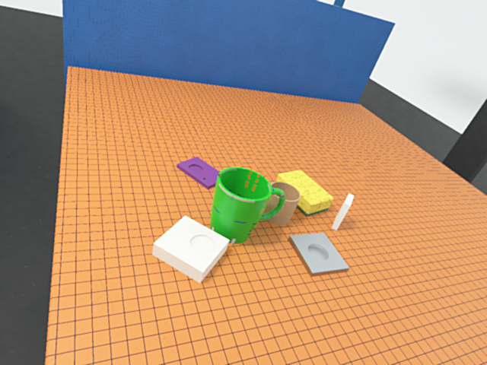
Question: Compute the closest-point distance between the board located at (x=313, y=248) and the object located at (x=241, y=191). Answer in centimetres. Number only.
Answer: 4

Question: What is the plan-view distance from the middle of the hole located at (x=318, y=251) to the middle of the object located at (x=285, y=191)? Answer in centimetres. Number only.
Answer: 10

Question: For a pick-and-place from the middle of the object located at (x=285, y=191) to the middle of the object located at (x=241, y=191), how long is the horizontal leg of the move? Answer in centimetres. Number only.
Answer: 10

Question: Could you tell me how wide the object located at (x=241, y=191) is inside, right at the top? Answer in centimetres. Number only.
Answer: 7

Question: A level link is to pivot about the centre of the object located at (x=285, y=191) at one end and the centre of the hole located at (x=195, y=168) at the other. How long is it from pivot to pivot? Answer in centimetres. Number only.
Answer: 17

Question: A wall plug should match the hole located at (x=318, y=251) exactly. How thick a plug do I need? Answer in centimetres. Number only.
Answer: 3

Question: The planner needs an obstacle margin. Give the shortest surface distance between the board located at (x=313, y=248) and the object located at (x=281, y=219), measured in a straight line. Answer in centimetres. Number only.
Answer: 3

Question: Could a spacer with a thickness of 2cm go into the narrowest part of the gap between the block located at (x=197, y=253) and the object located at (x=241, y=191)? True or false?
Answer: False.

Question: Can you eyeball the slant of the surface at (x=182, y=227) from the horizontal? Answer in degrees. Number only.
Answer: 0

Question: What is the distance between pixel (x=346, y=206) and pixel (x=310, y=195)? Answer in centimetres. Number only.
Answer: 7

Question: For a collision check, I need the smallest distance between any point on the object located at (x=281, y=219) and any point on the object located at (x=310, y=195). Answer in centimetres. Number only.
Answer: 3

